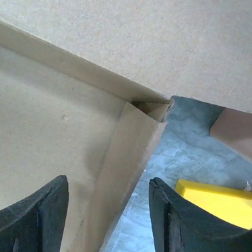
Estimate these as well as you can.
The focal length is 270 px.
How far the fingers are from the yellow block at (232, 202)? The straight-line distance between the gripper tips and the yellow block at (232, 202) is 0.094 m.
